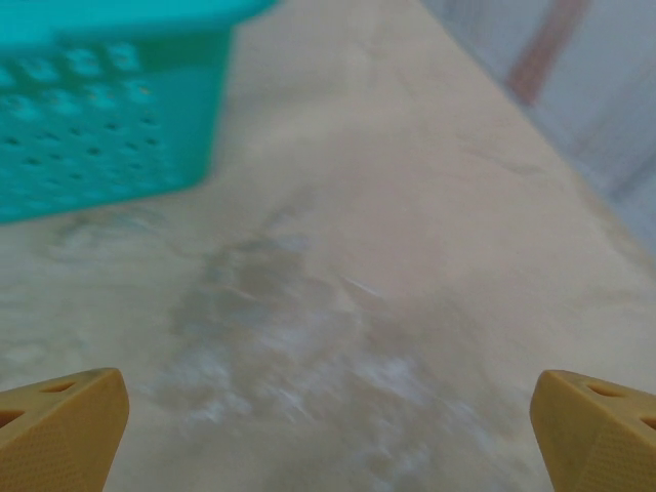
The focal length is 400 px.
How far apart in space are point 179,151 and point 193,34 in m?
0.062

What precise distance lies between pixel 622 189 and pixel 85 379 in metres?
0.329

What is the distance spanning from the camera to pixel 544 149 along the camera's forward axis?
0.238 metres

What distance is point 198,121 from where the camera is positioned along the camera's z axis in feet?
0.482

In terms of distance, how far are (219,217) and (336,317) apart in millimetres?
72

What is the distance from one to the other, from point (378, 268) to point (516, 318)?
64 millimetres

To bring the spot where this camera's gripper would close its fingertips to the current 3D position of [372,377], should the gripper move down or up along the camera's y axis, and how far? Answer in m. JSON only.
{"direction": "down", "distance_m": 0.018}

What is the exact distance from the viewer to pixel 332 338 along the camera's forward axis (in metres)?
0.163

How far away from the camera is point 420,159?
0.730ft

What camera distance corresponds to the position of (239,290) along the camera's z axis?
17.0 centimetres

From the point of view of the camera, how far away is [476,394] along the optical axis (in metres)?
0.157

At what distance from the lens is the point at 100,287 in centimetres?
16.4

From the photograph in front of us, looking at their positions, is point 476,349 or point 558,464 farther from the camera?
point 476,349

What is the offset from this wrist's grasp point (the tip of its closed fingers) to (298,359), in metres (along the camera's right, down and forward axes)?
(-0.011, 0.011, 0.064)

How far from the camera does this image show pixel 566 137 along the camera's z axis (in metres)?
0.307

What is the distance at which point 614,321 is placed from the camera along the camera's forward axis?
0.594 ft

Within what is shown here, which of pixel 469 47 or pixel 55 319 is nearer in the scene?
pixel 55 319

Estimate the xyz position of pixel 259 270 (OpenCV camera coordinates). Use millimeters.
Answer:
(-29, 12, 176)

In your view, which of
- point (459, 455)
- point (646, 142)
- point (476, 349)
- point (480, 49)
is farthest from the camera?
point (480, 49)

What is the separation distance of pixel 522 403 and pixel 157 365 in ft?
0.463

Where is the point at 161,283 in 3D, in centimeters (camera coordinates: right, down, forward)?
(-6.9, 1.7, 16.8)

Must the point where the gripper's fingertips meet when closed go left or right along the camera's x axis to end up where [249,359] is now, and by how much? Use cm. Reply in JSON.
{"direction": "left", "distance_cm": 3.0}

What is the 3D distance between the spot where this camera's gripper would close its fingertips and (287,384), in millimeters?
63

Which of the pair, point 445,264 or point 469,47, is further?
point 469,47

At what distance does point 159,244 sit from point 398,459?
0.130 metres

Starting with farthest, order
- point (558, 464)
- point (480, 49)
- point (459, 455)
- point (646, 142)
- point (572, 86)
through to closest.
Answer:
1. point (480, 49)
2. point (572, 86)
3. point (646, 142)
4. point (459, 455)
5. point (558, 464)

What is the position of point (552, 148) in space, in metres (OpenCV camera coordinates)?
(0.136, -0.057, 0.240)
